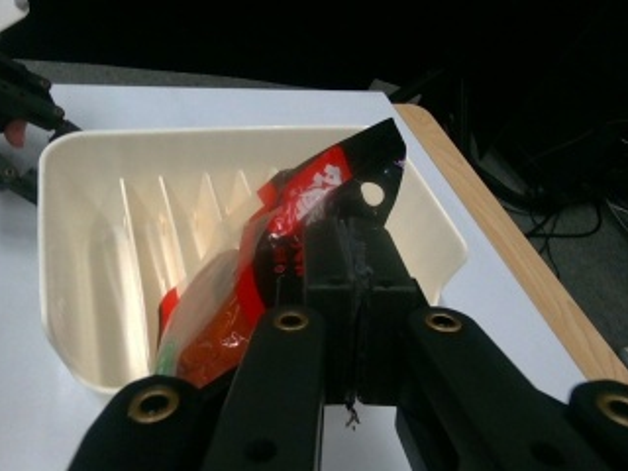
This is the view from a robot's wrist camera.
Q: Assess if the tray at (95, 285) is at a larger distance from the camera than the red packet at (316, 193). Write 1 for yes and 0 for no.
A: 1
